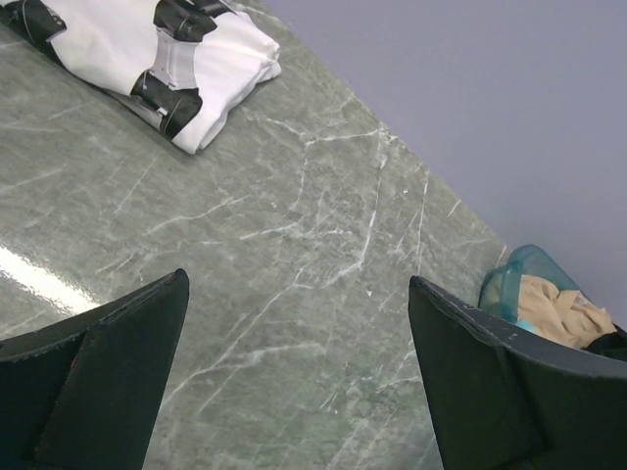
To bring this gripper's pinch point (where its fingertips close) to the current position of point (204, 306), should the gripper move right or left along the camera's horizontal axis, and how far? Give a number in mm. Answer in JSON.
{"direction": "left", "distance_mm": 105}

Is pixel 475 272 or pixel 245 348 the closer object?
pixel 245 348

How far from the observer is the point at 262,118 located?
19.79 inches

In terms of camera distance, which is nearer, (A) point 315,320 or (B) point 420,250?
(A) point 315,320

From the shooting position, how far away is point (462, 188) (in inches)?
27.33

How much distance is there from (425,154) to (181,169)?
1.404 ft

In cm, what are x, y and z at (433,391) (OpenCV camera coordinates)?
(3.8, 4.8, 11.8)

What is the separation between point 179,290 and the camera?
0.464ft

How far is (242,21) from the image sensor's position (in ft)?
1.53

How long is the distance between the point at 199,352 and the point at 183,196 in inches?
6.48

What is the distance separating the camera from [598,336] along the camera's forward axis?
2.244 ft

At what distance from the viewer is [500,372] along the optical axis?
7.7 cm

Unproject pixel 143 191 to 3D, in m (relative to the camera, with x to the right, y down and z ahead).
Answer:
(-0.172, -0.047, 0.390)

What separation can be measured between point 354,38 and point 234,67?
0.21 metres

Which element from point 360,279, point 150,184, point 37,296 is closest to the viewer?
point 37,296

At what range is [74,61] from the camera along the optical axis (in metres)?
0.36

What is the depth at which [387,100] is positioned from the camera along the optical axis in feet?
2.02

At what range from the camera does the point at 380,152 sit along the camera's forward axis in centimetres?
62.3

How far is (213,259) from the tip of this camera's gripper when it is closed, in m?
0.28

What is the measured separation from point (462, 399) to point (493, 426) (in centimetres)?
1.6

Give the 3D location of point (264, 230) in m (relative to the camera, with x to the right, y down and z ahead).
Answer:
(-0.057, -0.008, 0.458)

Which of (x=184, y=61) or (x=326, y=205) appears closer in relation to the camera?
(x=184, y=61)

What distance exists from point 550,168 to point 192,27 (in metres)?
0.55

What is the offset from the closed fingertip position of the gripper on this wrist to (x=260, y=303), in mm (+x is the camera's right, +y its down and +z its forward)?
(-52, 56, 279)

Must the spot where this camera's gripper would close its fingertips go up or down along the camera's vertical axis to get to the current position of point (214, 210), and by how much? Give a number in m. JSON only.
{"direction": "up", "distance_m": 0.048}

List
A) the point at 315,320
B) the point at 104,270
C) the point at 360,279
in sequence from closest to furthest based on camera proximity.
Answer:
1. the point at 104,270
2. the point at 315,320
3. the point at 360,279
